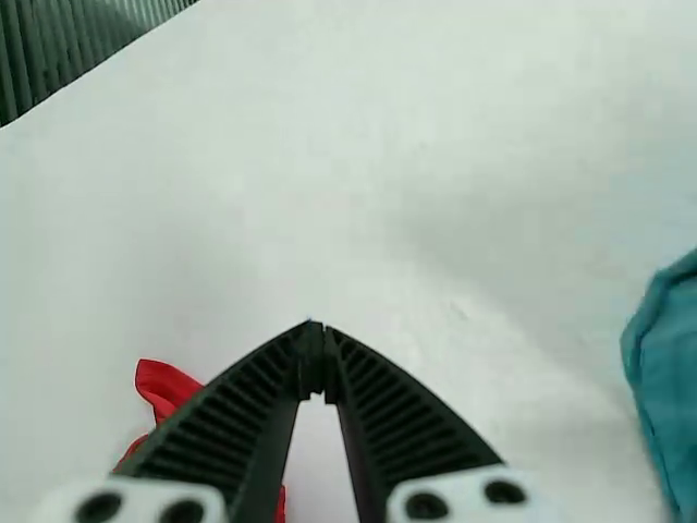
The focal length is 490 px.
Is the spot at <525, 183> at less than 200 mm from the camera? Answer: no
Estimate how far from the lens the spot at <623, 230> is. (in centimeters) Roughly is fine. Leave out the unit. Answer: 26
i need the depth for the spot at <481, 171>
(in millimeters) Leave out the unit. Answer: 286
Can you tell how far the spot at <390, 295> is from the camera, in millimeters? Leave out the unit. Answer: 300
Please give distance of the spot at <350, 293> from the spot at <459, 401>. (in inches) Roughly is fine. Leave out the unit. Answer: 4
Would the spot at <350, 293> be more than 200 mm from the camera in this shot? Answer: yes
